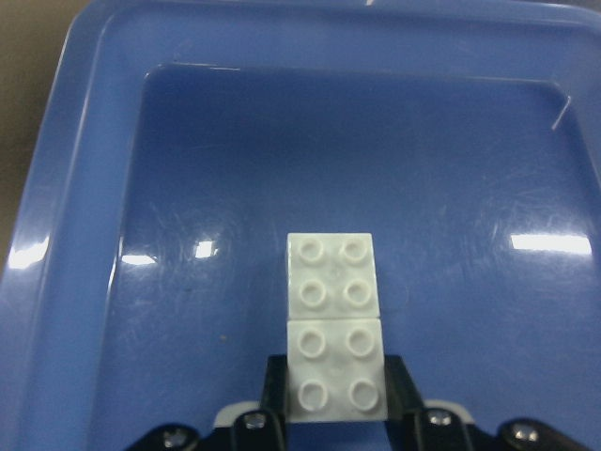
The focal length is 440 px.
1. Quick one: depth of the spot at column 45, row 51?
Around 21.4 cm.
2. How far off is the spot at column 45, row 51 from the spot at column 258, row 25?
I'd say 10.7 cm.
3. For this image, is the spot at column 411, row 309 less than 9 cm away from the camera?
No.
